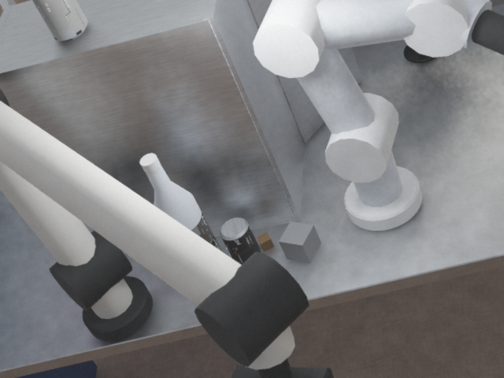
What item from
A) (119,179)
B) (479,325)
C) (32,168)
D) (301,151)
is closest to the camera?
(32,168)

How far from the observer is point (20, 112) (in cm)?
163.8

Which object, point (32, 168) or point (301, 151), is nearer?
point (32, 168)

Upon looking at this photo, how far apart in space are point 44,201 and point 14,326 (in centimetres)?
38.0

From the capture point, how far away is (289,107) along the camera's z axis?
6.150 feet

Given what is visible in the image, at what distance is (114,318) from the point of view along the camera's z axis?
1.711 metres

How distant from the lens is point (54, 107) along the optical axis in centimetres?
162.5

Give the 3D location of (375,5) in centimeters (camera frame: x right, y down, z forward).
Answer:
(19.3, -28.6, 145.9)

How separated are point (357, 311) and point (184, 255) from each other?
5.256 ft

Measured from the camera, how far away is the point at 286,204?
1.753 m

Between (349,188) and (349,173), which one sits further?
(349,188)

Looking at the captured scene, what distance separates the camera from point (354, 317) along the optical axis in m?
2.740

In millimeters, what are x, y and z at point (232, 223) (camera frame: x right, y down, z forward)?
(-34, 60, 1638)

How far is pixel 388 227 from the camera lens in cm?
168.1

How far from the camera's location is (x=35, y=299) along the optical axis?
6.147 ft

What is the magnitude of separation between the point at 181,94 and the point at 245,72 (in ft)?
0.379

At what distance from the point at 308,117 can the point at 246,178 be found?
0.274 m
